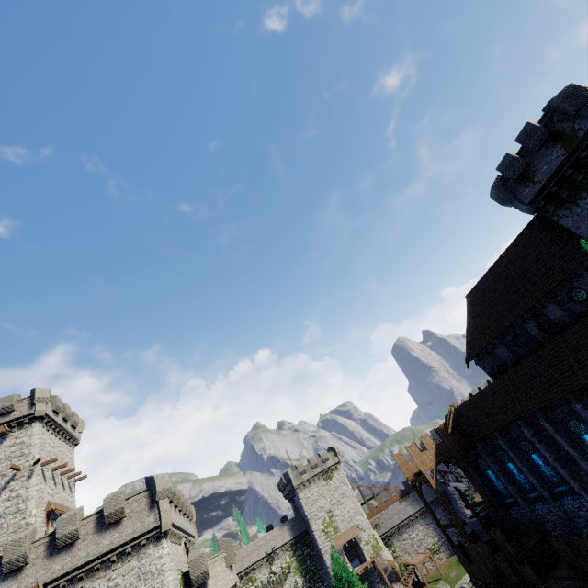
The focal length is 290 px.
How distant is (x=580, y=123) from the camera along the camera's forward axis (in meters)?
18.9

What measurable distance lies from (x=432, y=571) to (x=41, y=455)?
195 ft

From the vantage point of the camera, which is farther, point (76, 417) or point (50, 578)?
point (76, 417)

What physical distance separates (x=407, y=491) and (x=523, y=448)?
1548 inches

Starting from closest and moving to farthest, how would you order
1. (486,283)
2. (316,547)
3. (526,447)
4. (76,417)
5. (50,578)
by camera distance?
(50,578)
(526,447)
(486,283)
(76,417)
(316,547)

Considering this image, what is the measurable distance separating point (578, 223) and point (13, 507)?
169 ft

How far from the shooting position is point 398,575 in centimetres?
4722

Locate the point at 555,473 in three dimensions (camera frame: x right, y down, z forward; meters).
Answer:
(20.64, 14.19, 23.22)

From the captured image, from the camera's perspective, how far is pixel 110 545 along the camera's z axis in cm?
2147

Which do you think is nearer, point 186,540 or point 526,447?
point 526,447

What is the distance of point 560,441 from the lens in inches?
859

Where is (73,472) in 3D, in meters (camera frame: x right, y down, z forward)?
(-26.99, 21.82, 35.91)

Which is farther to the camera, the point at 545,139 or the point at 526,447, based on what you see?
the point at 526,447

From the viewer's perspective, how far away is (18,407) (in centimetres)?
3136

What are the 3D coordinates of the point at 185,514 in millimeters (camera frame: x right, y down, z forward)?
(-11873, 23997, 32062)

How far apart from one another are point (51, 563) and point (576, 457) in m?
37.8

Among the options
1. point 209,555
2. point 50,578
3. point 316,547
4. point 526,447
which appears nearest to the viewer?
point 50,578

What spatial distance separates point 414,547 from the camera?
168 feet

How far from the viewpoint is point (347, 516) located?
51.6 m

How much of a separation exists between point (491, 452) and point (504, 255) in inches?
738

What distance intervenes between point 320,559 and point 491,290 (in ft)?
168

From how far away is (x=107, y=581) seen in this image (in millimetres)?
20531

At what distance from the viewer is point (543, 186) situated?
21344mm
